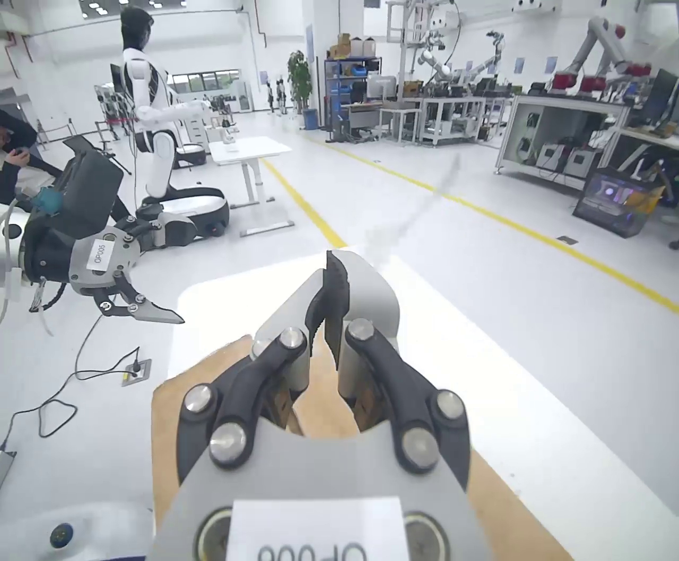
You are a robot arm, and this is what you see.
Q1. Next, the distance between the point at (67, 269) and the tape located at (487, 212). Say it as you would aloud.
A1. Two hundred seventy centimetres.

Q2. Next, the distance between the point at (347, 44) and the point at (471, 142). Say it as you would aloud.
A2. Three hundred seventeen centimetres.

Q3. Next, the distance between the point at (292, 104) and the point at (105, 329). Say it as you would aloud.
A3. Six hundred forty-six centimetres.

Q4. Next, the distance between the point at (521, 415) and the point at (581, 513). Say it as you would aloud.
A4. Thirteen centimetres.

